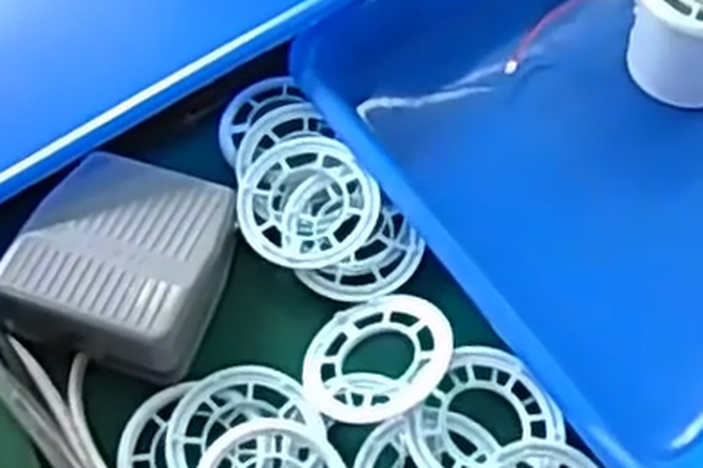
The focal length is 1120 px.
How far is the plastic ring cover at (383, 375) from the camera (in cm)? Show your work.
Edge pixels: (303, 359), (451, 359)
Actual span ≈ 5.5 cm
Apparent span = 451 − 303 = 148 px
Depth = focal length × actual span ÷ apparent span = 1120 × 5.5 ÷ 148 = 41.6 cm
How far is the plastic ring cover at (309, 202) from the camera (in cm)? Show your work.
Edge pixels: (236, 200), (382, 200)
Actual span ≈ 6.0 cm
Apparent span = 382 − 236 = 146 px
Depth = focal length × actual span ÷ apparent span = 1120 × 6.0 ÷ 146 = 46.0 cm
